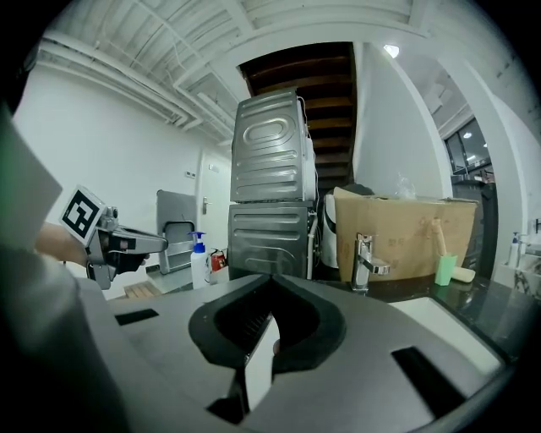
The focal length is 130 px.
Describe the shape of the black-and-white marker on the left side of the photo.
The marker is a flat square, tilted at an angle.
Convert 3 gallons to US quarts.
Three US gallons equal 12 US quarts.
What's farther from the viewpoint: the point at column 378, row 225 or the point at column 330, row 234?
the point at column 330, row 234
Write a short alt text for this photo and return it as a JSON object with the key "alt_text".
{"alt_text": "Fisheye view from a gripper-mounted camera of a room with two stacked metallic units, a cardboard box, a faucet and a pump bottle."}
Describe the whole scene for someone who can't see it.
A wide fisheye view shows a white-walled room with exposed beams and pipes on the ceiling. Two grey metallic units are stacked in the middle, with a large cardboard box and a metal faucet to their right and a white bottle with a blue pump to their left. Gripper parts fill the foreground, and another gripper-like device with a square marker is at the left.
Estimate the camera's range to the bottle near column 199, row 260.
29.0 centimeters
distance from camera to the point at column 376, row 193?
122.0 centimeters
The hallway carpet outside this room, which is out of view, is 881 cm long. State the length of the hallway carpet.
881 cm
